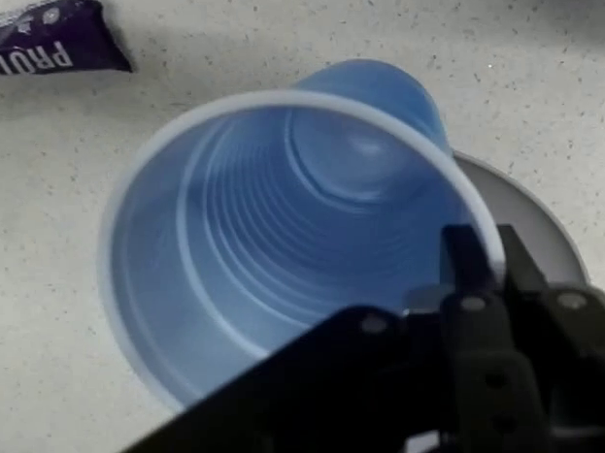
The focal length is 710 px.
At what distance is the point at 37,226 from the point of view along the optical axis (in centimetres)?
45.5

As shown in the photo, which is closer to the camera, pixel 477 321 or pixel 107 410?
pixel 477 321

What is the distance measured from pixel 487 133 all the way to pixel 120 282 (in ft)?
0.82

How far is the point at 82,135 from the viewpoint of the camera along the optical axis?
16.30 inches

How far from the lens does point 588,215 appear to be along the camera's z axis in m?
0.39

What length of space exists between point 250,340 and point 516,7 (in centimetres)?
22.5

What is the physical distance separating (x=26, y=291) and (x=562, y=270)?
1.121ft

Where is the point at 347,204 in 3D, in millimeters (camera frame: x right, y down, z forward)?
(16, -8, 255)

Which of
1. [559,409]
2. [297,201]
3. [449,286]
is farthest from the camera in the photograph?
[297,201]

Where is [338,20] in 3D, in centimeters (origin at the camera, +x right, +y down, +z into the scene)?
(1.8, -10.4, 35.4)

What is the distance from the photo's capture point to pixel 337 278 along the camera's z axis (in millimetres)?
228

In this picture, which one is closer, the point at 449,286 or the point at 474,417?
the point at 474,417

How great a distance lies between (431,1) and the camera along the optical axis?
1.118 ft

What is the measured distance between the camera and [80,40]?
1.172ft

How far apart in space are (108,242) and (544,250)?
289 mm

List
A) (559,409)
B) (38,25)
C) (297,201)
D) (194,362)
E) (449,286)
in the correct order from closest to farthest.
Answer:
1. (559,409)
2. (449,286)
3. (194,362)
4. (297,201)
5. (38,25)

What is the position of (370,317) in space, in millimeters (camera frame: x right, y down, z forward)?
(12, 16, 122)

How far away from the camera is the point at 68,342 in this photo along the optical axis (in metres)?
0.51

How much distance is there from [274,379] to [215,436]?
1.4cm

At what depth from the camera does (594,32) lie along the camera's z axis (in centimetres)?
33.4

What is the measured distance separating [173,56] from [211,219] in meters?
0.20

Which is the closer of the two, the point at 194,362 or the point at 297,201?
the point at 194,362

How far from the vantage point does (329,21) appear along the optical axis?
0.35 metres
